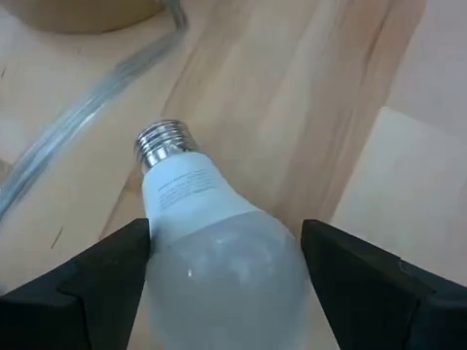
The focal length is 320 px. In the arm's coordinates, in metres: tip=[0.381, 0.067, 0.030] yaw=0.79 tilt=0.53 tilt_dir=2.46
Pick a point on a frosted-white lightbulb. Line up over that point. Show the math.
Frosted-white lightbulb: at (219, 258)
Going straight down, the gripper lands at: (227, 233)
Error right in the picture ≈ -0.003 m
Error up in the picture ≈ -0.007 m
Picture right, in the arm's axes = (cos(yaw), sin(yaw)) = (cos(0.79), sin(0.79)) = (0.704, 0.710)
Picture up, in the arm's axes = (-sin(yaw), cos(yaw)) = (-0.710, 0.704)
Move = error right * picture right + error up * picture up = -0.003 * (0.704, 0.710) + (-0.007) * (-0.710, 0.704) = (0.003, -0.007) m
New position = tip + move = (0.381, 0.067) + (0.003, -0.007) = (0.384, 0.060) m
Length of the move = sqrt(0.003^2 + (-0.007)^2) = 0.008 m
Lined up before moving (within 0.02 m)? 0.008 < 0.02, so yes
